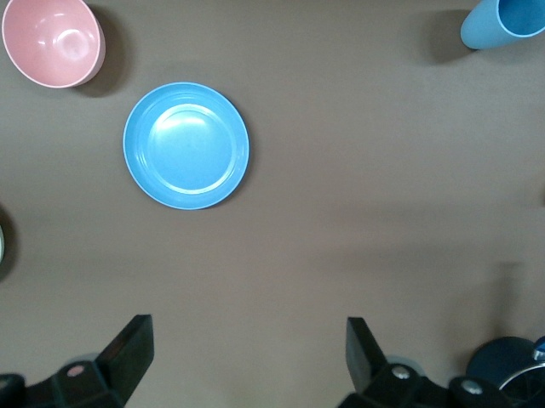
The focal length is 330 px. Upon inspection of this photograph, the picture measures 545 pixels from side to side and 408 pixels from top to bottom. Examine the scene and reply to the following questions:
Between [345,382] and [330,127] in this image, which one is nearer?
[330,127]

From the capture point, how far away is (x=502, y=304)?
1.936 feet

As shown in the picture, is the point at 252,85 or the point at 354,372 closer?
the point at 354,372

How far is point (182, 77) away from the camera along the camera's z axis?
0.52m

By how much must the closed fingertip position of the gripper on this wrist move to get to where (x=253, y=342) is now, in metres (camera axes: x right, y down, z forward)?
(-0.029, 0.193, 0.442)

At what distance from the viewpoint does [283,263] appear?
1.889 feet

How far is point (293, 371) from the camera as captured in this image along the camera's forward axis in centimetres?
61.8

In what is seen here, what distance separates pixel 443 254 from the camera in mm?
572

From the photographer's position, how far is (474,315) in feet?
1.95

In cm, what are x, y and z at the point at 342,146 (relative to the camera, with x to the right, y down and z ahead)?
(11.1, -9.6, 53.7)

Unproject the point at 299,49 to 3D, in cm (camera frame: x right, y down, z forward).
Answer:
(3.8, -24.2, 50.8)

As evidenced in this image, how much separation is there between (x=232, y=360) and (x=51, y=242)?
0.39 meters

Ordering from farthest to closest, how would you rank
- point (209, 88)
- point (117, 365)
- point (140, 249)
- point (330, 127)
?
1. point (140, 249)
2. point (330, 127)
3. point (209, 88)
4. point (117, 365)

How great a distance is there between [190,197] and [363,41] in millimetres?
369

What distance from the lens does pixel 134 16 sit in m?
0.50

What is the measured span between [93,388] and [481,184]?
2.000ft

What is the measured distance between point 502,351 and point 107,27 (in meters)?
0.85

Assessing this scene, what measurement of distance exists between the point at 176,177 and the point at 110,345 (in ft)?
1.46

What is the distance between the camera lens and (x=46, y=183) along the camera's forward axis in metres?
0.55

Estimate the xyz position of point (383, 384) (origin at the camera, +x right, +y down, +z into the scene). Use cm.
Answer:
(3.3, 5.5, 9.9)

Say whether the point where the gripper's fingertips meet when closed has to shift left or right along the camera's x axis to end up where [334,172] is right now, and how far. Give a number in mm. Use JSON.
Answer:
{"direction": "right", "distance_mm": 109}

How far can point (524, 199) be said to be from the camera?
552 millimetres

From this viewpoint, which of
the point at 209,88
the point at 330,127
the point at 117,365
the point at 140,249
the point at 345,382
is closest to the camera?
the point at 117,365

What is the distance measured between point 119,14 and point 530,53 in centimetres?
63.7

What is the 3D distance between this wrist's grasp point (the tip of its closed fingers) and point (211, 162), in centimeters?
40.6

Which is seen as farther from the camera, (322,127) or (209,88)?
(322,127)

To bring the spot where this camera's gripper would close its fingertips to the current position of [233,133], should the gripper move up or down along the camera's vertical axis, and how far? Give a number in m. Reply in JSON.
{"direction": "up", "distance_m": 0.175}
